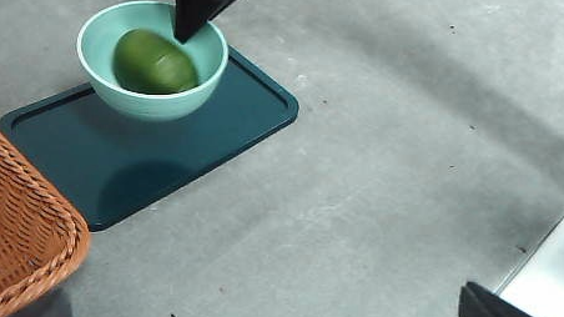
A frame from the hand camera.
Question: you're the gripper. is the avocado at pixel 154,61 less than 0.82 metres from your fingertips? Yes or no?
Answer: Yes.

